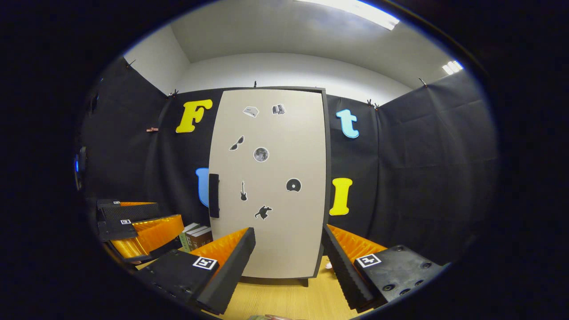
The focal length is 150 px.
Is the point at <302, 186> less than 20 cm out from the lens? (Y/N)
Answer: N
